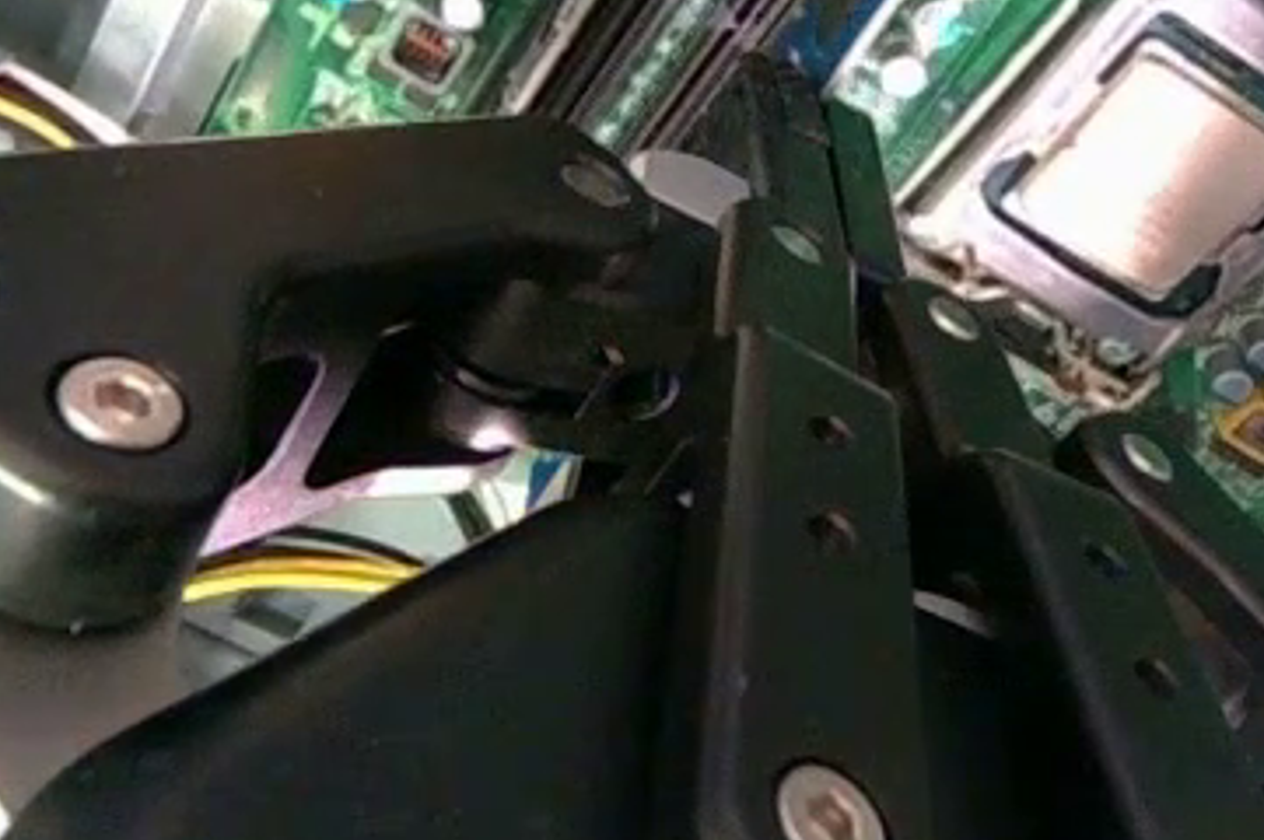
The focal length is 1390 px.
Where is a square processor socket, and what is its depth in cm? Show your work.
Position in the image: (1150, 187)
Endpoints: (1083, 264), (1234, 94)
Span in the image = √((1234 - 1083)² + (264 - 94)²) = 227 px
Physical span ≈ 3.3 cm
Depth = focal length × physical span / span in the image = 1390 × 3.3 / 227 = 20.2 cm
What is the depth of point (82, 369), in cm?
7.3
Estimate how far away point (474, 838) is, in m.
0.062
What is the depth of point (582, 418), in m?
0.113
